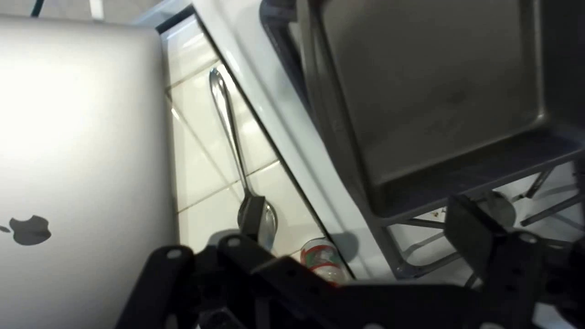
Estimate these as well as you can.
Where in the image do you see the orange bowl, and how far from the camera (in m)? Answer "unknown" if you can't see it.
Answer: unknown
Any idea how far the surface at (70, 20) is from the baking tray located at (429, 78) (m)? Answer "unknown" if you can't see it.
Answer: About 0.306 m
In this picture, how far from the camera is the surface at (356, 103) (m)?
Answer: About 0.311 m
I'm wondering how far the surface at (404, 55) is from the tiled worktop located at (192, 145). Report lengths in m. Answer "unknown" if you can't see it.
Answer: About 0.217 m
